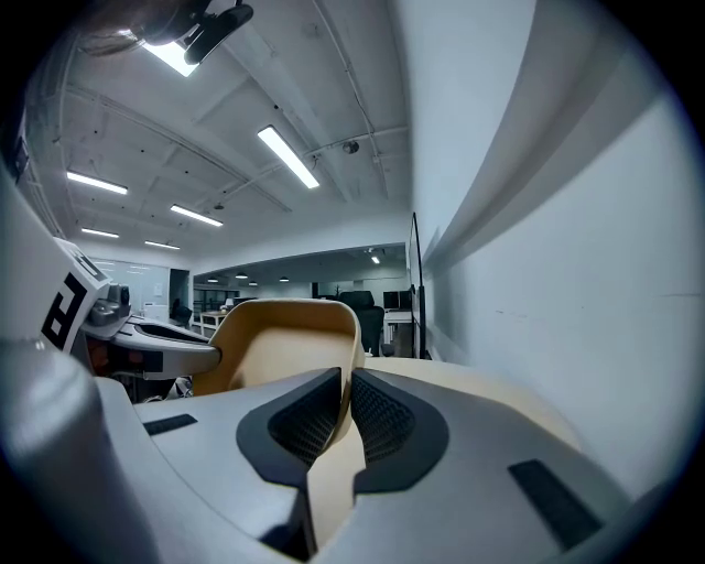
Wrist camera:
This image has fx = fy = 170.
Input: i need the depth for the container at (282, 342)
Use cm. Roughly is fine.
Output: 16 centimetres
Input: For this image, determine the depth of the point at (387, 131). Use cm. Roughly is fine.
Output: 163 centimetres
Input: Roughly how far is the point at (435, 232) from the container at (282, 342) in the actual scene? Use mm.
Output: 1409 millimetres
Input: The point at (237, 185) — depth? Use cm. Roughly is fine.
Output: 296 centimetres
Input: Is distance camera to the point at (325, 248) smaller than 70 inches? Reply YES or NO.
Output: NO
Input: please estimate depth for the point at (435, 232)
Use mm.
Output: 1241 millimetres
